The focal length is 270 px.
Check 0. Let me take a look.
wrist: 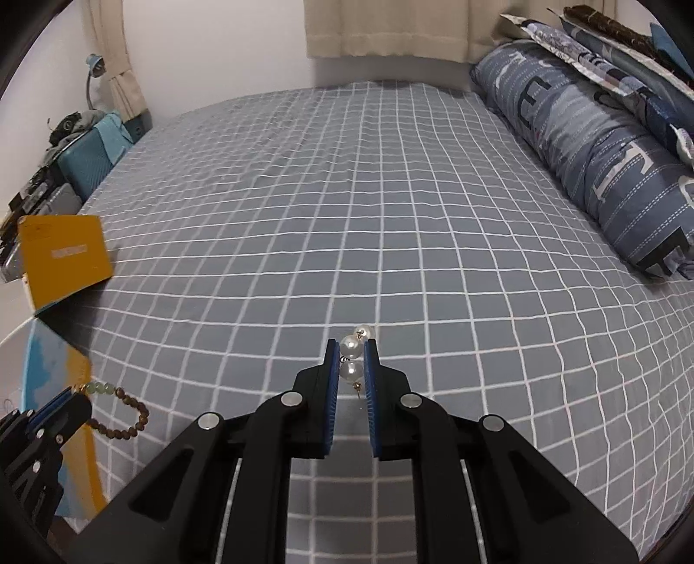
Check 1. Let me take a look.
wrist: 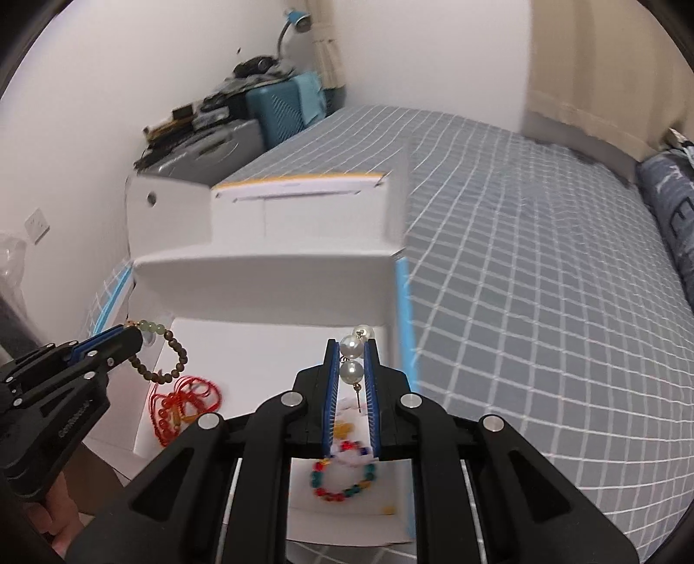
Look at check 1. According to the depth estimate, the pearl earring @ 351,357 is 121 mm from the camera.
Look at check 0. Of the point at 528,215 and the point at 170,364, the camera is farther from the point at 528,215.
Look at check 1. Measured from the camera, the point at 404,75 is 900 mm away.
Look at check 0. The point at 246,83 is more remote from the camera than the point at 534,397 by 582 mm.
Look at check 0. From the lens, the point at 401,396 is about 75 mm away.
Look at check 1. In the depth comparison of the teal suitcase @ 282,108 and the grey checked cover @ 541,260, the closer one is the grey checked cover.
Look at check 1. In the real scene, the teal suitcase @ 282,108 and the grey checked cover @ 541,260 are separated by 1010 mm, point to point.
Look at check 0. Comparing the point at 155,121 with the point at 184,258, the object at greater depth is the point at 155,121.
